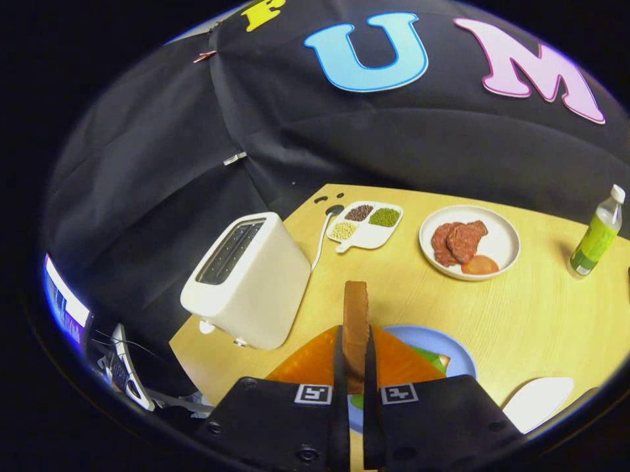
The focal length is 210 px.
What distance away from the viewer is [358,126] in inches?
20.85

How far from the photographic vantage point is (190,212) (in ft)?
2.54

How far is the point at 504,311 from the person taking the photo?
0.20 meters

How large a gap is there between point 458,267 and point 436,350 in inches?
6.68

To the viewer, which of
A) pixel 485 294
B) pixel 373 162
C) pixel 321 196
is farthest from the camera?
pixel 321 196

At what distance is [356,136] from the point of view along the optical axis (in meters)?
0.56

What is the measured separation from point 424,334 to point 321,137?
2.234 feet

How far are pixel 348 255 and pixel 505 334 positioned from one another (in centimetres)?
33.4

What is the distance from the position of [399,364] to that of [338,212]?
0.52 metres

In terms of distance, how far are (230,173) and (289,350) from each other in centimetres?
83.8

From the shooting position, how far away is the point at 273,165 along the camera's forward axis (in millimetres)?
889

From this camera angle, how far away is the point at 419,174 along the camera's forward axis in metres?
0.53

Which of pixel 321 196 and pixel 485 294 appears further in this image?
pixel 321 196

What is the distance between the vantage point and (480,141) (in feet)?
1.11

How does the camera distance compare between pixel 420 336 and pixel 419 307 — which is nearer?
pixel 420 336

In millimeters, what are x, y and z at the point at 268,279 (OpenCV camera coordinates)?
(-69, 70, 299)

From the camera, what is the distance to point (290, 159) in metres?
0.83

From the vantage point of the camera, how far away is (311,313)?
0.35 metres

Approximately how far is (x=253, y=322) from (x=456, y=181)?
57.8cm

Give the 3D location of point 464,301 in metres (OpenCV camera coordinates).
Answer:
(0.220, 0.114, 0.252)

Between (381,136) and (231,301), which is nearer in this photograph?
(231,301)

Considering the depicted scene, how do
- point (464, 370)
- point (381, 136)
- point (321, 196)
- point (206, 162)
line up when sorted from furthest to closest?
point (206, 162)
point (321, 196)
point (381, 136)
point (464, 370)

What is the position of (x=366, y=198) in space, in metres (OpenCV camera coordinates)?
(0.145, -0.126, 0.597)
